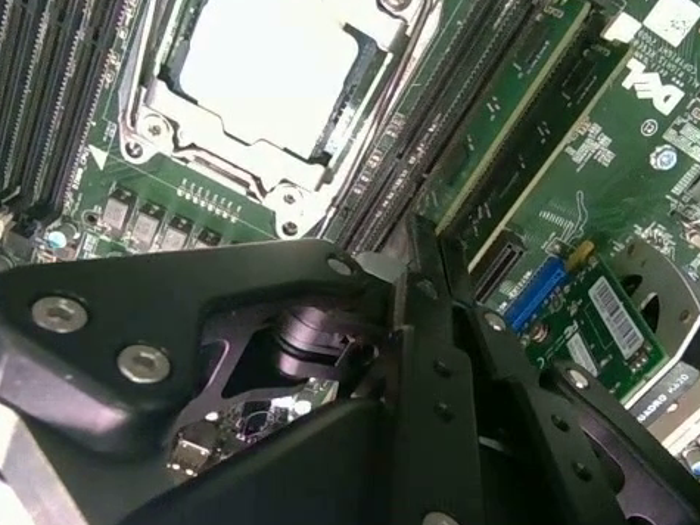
Given the CPU socket at pixel (277, 59) and the spot at (28, 270), return the one closer to the camera. -> The spot at (28, 270).
what is distance of the spot at (547, 276) to the camera -> 19.8cm.
Find the distance between the spot at (92, 67) and the camera. -> 18.0cm.
What's the distance to the long green ram stick at pixel (513, 117) from the camera position? -> 17.2cm.
How far away from the viewer does the spot at (634, 93) sit? -> 17.4cm.
Tell me the distance between the camera and the spot at (87, 14). -> 17.4cm.
